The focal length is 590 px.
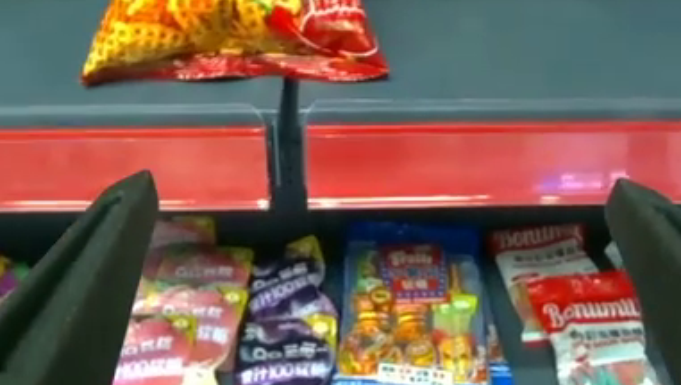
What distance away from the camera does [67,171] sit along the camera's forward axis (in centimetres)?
24.7

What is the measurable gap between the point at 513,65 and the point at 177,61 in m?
0.147

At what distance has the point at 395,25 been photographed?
0.976 ft

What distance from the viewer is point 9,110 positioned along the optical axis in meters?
0.246

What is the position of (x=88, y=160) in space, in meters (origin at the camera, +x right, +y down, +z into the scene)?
(-0.103, -0.013, 0.246)

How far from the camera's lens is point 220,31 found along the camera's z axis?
0.807ft

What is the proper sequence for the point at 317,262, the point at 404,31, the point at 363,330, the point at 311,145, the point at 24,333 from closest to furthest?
the point at 24,333
the point at 311,145
the point at 404,31
the point at 363,330
the point at 317,262

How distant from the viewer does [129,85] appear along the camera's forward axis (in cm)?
26.0

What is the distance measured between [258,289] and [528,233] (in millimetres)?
282

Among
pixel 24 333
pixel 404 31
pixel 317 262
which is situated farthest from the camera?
pixel 317 262

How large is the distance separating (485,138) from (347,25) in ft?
0.244

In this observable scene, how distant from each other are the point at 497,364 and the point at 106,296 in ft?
1.556

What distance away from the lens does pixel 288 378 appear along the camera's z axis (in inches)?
19.67

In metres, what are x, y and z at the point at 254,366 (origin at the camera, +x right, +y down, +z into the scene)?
(-0.075, 0.154, 0.516)

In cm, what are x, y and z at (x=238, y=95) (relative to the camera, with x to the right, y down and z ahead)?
(-4.3, -4.0, 25.4)

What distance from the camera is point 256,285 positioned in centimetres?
58.0

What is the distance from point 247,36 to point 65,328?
0.185m

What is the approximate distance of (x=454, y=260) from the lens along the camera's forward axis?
1.874 ft

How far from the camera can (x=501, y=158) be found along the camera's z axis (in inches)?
9.47

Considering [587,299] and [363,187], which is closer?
[363,187]

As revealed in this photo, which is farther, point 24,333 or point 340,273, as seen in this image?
point 340,273

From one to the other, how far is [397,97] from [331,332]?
1.077 ft
